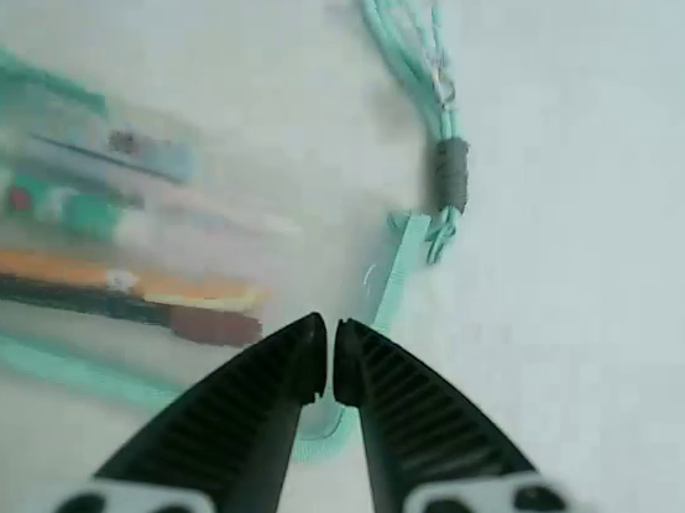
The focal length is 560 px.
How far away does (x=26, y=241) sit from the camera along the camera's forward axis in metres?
0.259

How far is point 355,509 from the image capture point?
27.2cm

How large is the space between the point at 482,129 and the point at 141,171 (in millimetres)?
179

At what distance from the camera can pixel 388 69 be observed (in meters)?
0.294

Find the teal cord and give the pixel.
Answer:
[411, 35]

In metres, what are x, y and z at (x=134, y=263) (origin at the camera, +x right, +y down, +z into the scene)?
(-0.098, 0.003, 0.266)

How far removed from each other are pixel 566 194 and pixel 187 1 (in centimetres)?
22.5

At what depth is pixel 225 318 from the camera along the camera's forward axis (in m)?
0.265

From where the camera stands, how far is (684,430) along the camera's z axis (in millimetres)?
304

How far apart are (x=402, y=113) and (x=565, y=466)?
204mm

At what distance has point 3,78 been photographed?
0.869 ft

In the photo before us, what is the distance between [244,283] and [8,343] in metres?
0.105

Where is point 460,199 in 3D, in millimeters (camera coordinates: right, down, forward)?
(61, -29, 284)

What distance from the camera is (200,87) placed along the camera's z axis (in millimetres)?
278

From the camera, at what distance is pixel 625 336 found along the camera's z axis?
0.306 m
